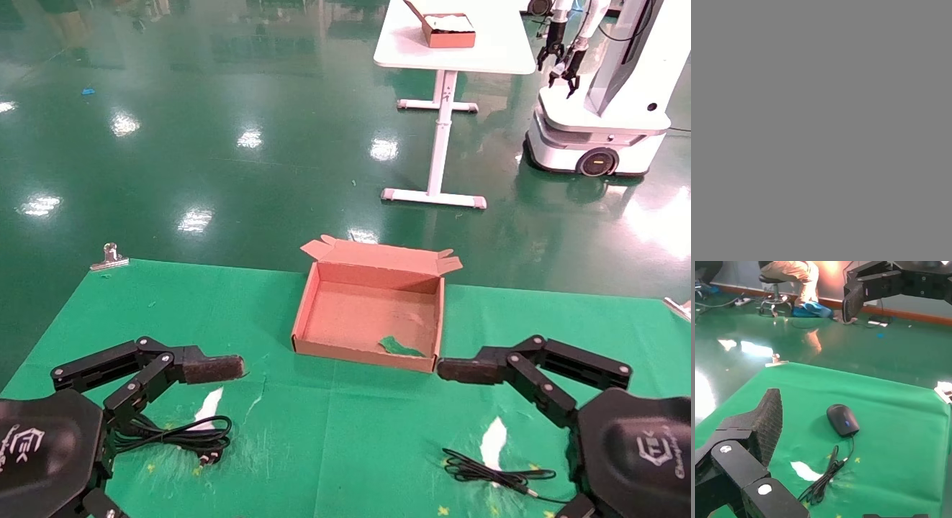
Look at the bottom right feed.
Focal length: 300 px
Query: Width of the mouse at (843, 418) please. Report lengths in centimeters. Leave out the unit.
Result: 6.2
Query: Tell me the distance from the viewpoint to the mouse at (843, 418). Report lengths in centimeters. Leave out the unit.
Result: 72.6
